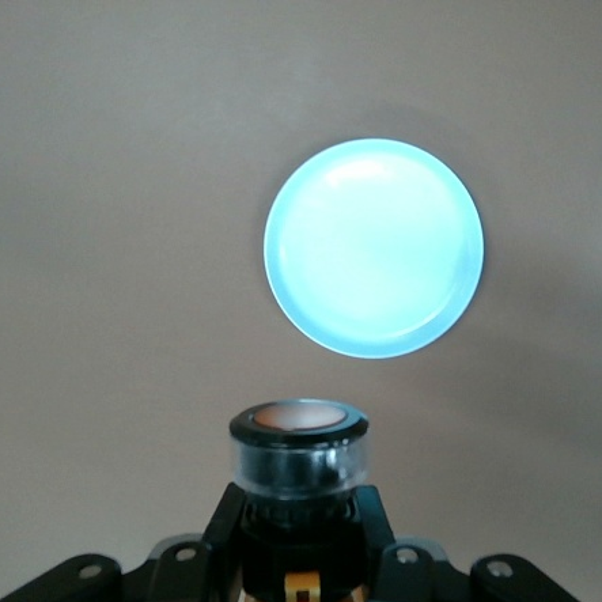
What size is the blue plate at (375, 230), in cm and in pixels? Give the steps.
True span ≈ 18.7 cm
Edge pixels: (373, 139), (373, 358)
Apparent span = 358 - 139 = 219 px
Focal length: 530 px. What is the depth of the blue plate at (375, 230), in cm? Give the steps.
Distance from the camera = focal length · true span / apparent span = 530 · 18.7 / 219 = 45.3 cm
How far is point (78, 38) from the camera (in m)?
0.448
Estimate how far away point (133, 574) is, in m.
0.117
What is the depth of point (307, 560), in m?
0.125
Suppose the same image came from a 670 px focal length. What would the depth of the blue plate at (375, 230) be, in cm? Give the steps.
Distance from the camera = focal length · true span / apparent span = 670 · 18.7 / 219 = 57.2 cm
